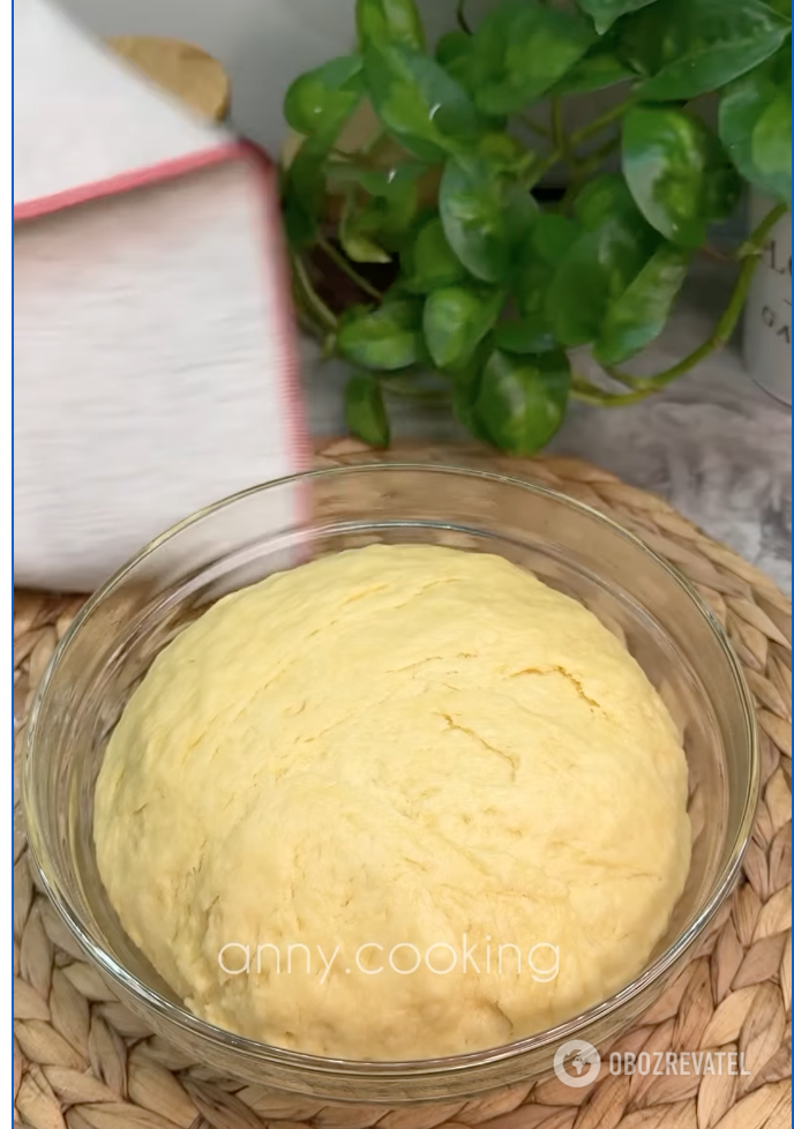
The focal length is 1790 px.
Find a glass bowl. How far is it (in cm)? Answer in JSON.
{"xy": [335, 528], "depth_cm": 72.0}
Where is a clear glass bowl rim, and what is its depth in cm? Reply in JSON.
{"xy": [391, 1068], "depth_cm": 53.8}
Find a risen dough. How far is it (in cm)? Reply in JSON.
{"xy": [395, 805], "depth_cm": 58.8}
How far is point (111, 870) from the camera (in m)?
0.615
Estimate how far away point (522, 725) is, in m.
0.606
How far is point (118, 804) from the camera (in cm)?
62.4
